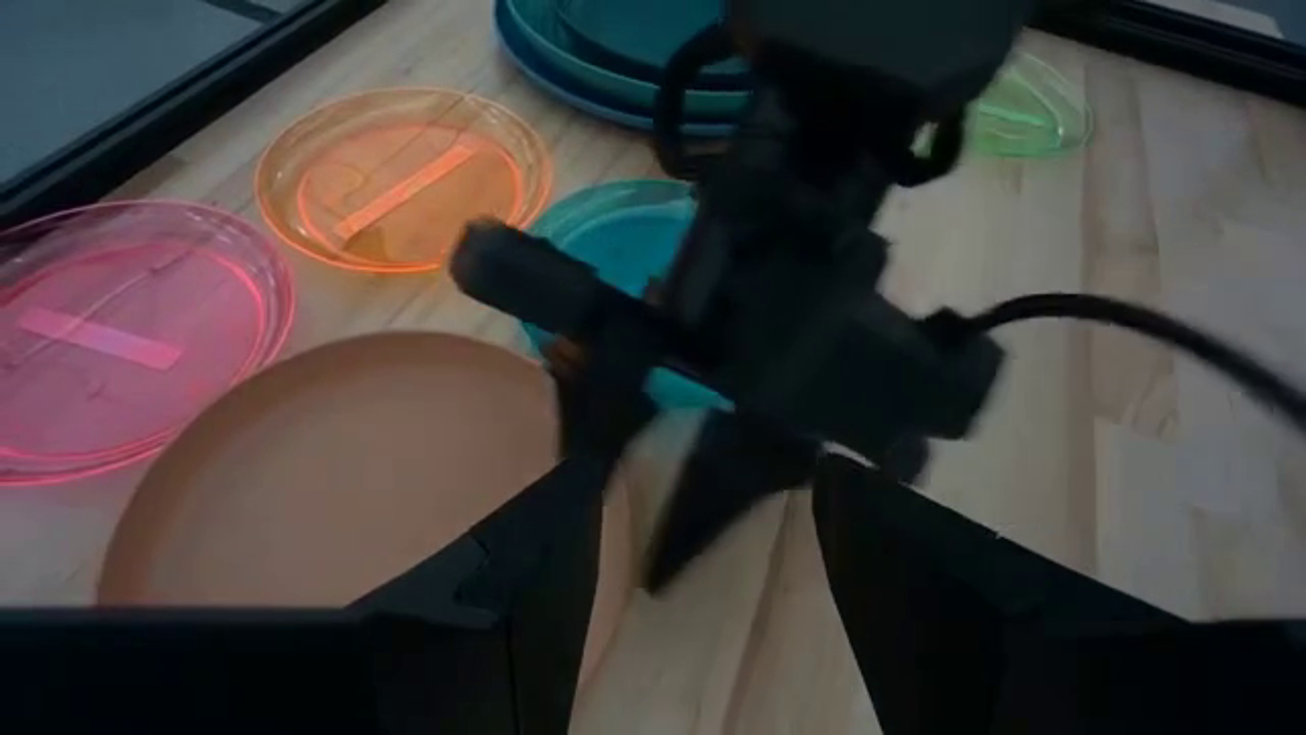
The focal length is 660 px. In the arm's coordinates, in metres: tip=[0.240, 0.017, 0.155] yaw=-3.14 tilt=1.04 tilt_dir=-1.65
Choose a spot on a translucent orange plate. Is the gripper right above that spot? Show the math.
Translucent orange plate: pixel (405, 162)
Going straight down, the gripper lands at: (620, 717)
Error right in the image ≈ -0.143 m
Error up in the image ≈ 0.290 m
Image right, in the arm's axes = (cos(yaw), sin(yaw)) = (cos(-3.14), sin(-3.14)) = (-1.000, -0.002)
Image up, in the arm's axes = (-sin(yaw), cos(yaw)) = (0.002, -1.000)
Move = error right · image right + error up · image up = -0.143 · (-1.000, -0.002) + 0.290 · (0.002, -1.000) = (0.144, -0.290) m
Target = tip + move = (0.240, 0.017) + (0.144, -0.290) = (0.384, -0.273) m
Length of the move = √(0.144² + (-0.290)²) = 0.324 m
Lined up (within 0.02 m)? 0.324 ≥ 0.02, so no
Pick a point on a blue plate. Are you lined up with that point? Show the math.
Blue plate: pixel (619, 225)
Going straight down, the gripper lands at: (620, 717)
Error right in the image ≈ -0.013 m
Error up in the image ≈ 0.253 m
Image right, in the arm's axes = (cos(yaw), sin(yaw)) = (cos(-3.14), sin(-3.14)) = (-1.000, -0.002)
Image up, in the arm's axes = (-sin(yaw), cos(yaw)) = (0.002, -1.000)
Move = error right · image right + error up · image up = -0.013 · (-1.000, -0.002) + 0.253 · (0.002, -1.000) = (0.014, -0.253) m
Target = tip + move = (0.240, 0.017) + (0.014, -0.253) = (0.254, -0.236) m
Length of the move = √(0.014² + (-0.253)²) = 0.253 m
Lined up (within 0.02 m)? 0.253 ≥ 0.02, so no
